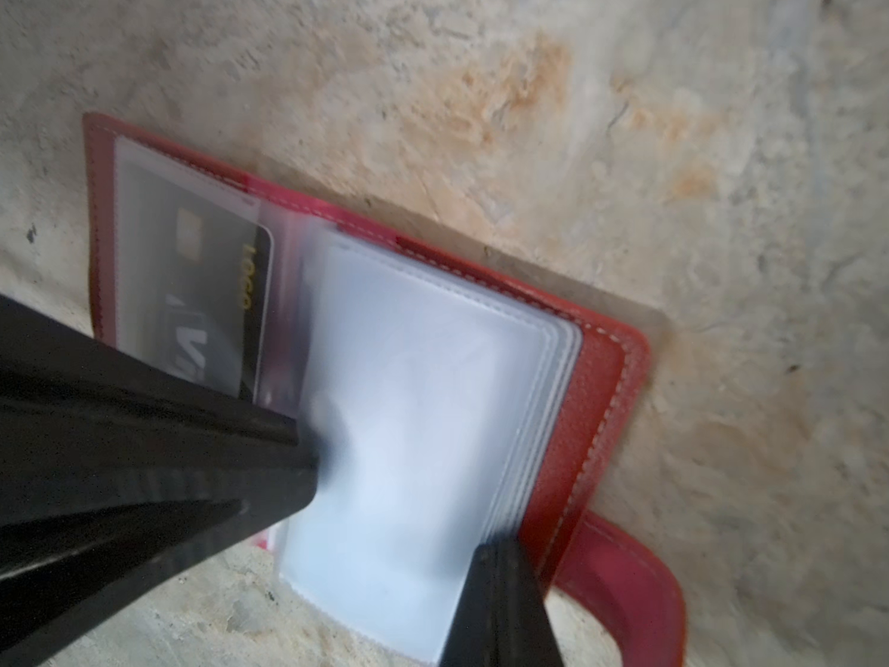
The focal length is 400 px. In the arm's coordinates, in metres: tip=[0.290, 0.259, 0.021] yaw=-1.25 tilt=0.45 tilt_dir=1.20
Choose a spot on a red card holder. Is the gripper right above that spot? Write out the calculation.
Red card holder: at (612, 575)
Going straight down, the gripper lands at: (505, 544)
Error right in the image ≈ 0.026 m
Error up in the image ≈ 0.000 m
Image right, in the arm's axes = (cos(yaw), sin(yaw)) = (cos(-1.25), sin(-1.25)) = (0.315, -0.949)
Image up, in the arm's axes = (-sin(yaw), cos(yaw)) = (0.949, 0.315)
Move = error right × image right + error up × image up = 0.026 × (0.315, -0.949) + 0.000 × (0.949, 0.315) = (0.008, -0.025) m
New position = tip + move = (0.290, 0.259) + (0.008, -0.025) = (0.298, 0.234) m
Distance to move = √(0.008² + (-0.025)²) = 0.026 m
Lined up (within 0.02 m)? 0.026 ≥ 0.02, so no
